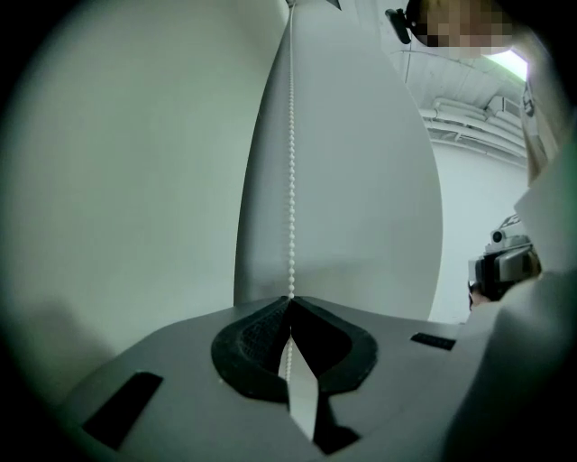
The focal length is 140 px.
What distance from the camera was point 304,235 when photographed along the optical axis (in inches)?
4.76

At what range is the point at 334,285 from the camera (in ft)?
0.376

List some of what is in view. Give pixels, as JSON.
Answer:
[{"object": "white bead chain", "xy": [291, 181]}, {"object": "white window covering", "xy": [361, 181]}]

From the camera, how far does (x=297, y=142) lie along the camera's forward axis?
125 millimetres

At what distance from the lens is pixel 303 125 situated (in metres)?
0.124

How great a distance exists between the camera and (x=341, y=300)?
11.3 centimetres
